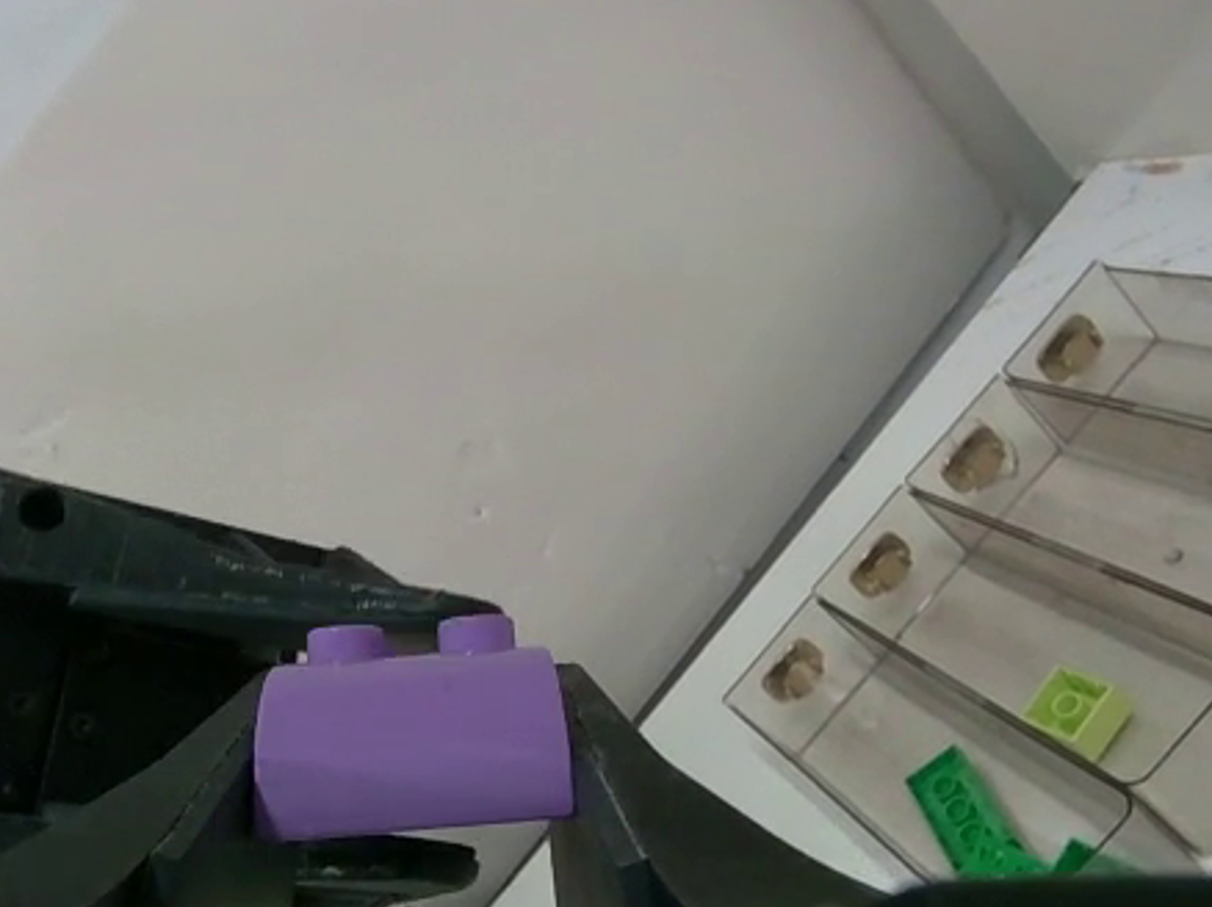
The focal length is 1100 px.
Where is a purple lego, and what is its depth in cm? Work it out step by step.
Location: (405, 739)
Endpoints: (255, 739), (567, 713)
Size in pixels = √((567 − 255)² + (739 − 713)²) = 313 px
Real size ≈ 3.3 cm
Depth = focal length × real size / size in pixels = 1100 × 3.3 / 313 = 11.6 cm
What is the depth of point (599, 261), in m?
0.768
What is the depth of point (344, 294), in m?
0.718
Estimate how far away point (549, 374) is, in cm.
77.9
